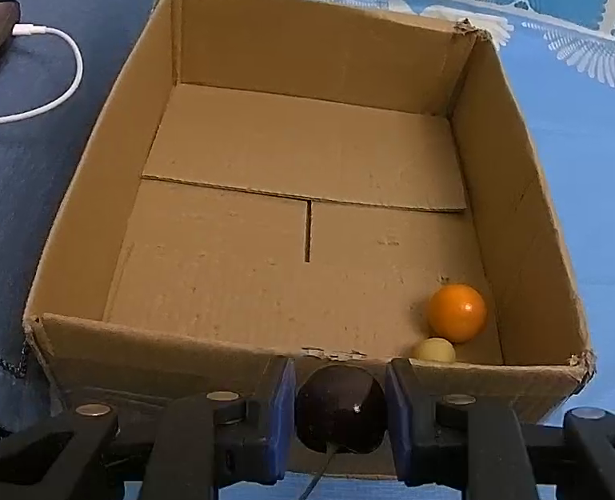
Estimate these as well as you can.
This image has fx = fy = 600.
Question: In this picture, how far from the camera is the spot at pixel (x=269, y=35)? (in millimeters) No need to be exact.
Answer: Approximately 497mm.

Question: In this picture, how far from the camera is the spot at pixel (x=180, y=45)? (in millimeters) No need to be exact.
Answer: Approximately 505mm.

Question: In this picture, how far from the camera is the spot at pixel (x=17, y=397)? (in millimeters) No need to be exact.
Answer: Approximately 298mm.

